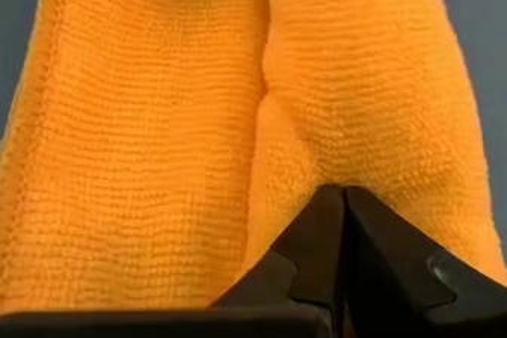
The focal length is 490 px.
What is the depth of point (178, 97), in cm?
12.7
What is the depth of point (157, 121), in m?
0.12
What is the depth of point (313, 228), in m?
0.08
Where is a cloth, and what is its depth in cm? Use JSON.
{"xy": [245, 74], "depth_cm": 13.0}
